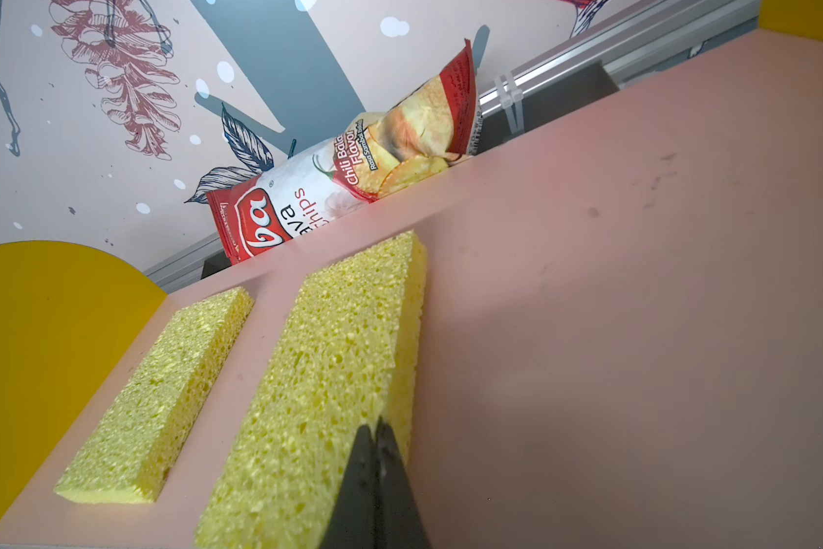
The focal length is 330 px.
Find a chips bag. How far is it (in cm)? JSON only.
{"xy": [394, 148], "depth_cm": 22.4}
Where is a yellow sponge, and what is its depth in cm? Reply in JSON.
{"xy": [338, 378], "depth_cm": 12.3}
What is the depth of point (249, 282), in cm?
27.2
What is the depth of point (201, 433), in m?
0.174
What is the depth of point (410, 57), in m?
0.292
